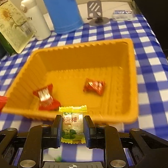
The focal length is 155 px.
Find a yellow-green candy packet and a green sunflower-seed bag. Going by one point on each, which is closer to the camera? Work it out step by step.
Yellow-green candy packet: at (73, 123), depth ≈ 13.2 cm
Green sunflower-seed bag: at (7, 22), depth ≈ 58.2 cm
Compare the depths: 13.2 < 58.2
Closer: yellow-green candy packet
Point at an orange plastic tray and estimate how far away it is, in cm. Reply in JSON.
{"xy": [132, 67], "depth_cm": 26.8}
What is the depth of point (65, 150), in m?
0.26
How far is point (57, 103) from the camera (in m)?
0.33
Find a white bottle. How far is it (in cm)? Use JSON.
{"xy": [36, 21], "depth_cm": 56.6}
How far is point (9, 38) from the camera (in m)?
0.58
